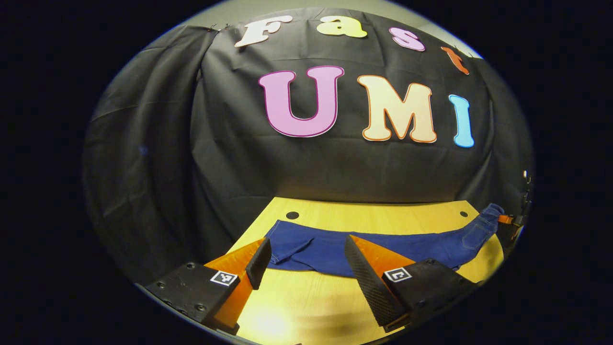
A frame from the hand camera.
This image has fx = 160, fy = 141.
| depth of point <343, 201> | 66.5cm. |
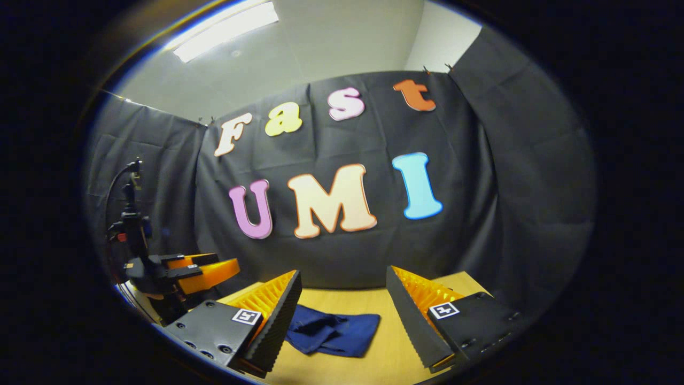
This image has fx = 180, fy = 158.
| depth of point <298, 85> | 90.2cm. |
